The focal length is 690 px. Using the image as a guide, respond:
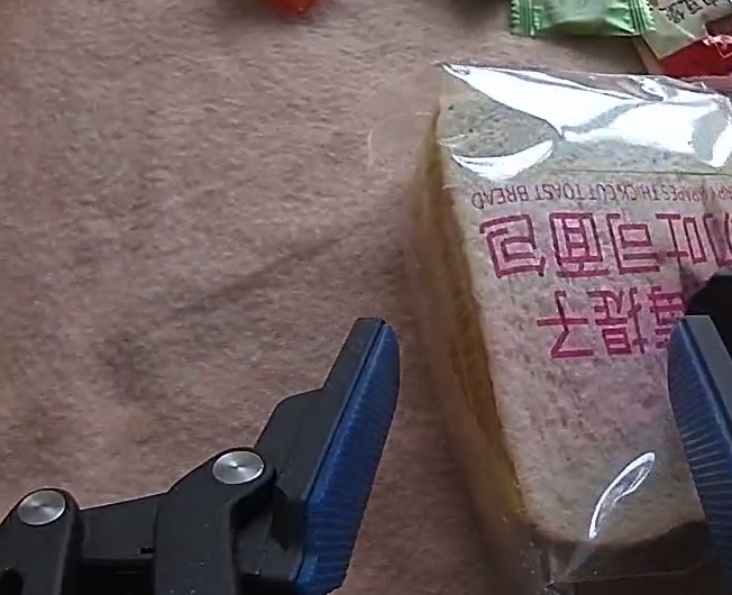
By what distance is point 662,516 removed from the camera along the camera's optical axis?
4.37 inches

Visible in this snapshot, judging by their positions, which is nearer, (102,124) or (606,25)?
(102,124)

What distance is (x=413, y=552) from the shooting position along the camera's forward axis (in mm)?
135

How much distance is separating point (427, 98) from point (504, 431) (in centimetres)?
11.0

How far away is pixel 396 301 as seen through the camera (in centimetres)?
16.1

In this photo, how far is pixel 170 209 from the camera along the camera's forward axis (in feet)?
0.542

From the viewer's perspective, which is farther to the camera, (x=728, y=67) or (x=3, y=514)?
(x=728, y=67)

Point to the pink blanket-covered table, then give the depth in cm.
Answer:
[120, 263], 15.8 cm

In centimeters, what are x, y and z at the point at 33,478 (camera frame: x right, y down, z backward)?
(-7.3, 4.1, -13.3)

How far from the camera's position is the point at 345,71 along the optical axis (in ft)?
0.625

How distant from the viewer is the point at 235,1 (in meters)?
0.199

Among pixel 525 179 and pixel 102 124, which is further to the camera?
pixel 102 124

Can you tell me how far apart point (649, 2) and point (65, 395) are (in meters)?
0.214

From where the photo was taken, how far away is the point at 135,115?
0.176m

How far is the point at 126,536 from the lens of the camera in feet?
0.272

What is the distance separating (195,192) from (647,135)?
109 mm

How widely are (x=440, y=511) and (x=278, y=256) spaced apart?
68 millimetres

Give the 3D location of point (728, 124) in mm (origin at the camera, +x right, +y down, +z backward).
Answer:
(87, -40, -146)
